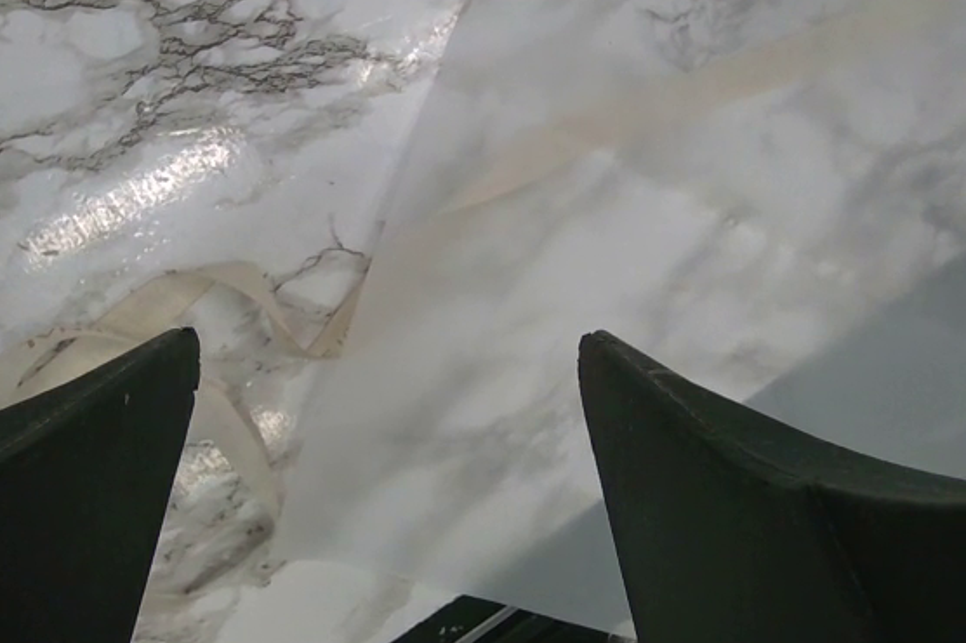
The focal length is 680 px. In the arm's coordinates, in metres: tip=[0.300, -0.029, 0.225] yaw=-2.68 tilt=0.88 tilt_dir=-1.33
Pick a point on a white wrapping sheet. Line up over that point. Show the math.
White wrapping sheet: pixel (701, 91)
Where the gripper would land: (295, 288)
Offset right in the picture ≈ 0.239 m
Offset up in the picture ≈ 0.115 m
Picture right, in the arm's axes = (cos(yaw), sin(yaw)) = (cos(-2.68), sin(-2.68)) = (-0.895, -0.445)
Picture up, in the arm's axes = (-sin(yaw), cos(yaw)) = (0.445, -0.895)
Move = offset right · picture right + offset up · picture up = 0.239 · (-0.895, -0.445) + 0.115 · (0.445, -0.895) = (-0.163, -0.209) m
New position = tip + move = (0.300, -0.029) + (-0.163, -0.209) = (0.137, -0.238) m
Distance to move = √((-0.163)² + (-0.209)²) = 0.265 m
Lined up before moving (within 0.02 m)? 0.265 ≥ 0.02, so no
